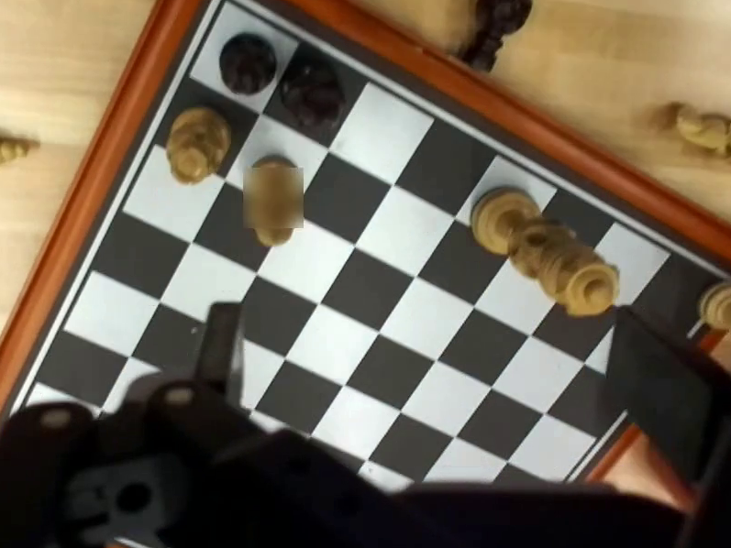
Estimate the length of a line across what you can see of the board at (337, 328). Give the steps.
Physical size ≈ 36.0 cm
Endpoints: (65, 202), (613, 456)
Size in pixels = √((613 - 65)² + (456 - 202)²) = 604 px
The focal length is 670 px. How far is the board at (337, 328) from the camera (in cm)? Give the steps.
Distance from the camera = focal length × physical size / size in pixels = 670 × 36.0 / 604 = 39.9 cm
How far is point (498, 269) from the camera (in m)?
0.374
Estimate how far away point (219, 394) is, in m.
0.122
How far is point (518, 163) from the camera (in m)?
0.355
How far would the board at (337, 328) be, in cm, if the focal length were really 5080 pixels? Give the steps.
Distance from the camera = focal length × physical size / size in pixels = 5080 × 36.0 / 604 = 302.8 cm
